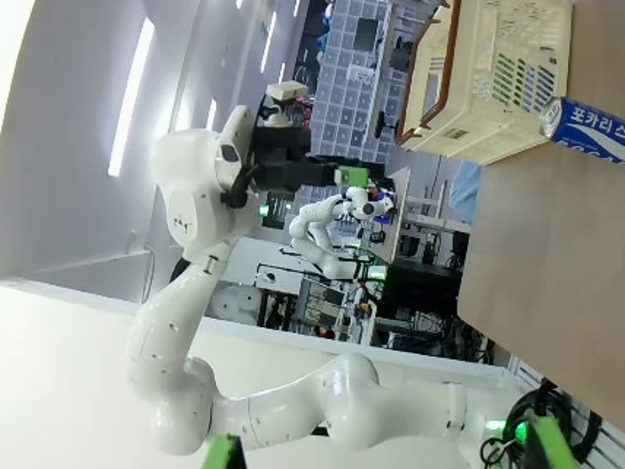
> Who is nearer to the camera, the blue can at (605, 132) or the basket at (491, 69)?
the blue can
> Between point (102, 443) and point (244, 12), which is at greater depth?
point (244, 12)
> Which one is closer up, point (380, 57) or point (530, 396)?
point (530, 396)
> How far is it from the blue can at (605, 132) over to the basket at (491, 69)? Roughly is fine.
0.3 m
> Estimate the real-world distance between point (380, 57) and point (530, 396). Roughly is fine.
5.8 m
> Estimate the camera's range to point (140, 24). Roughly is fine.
3.0 m
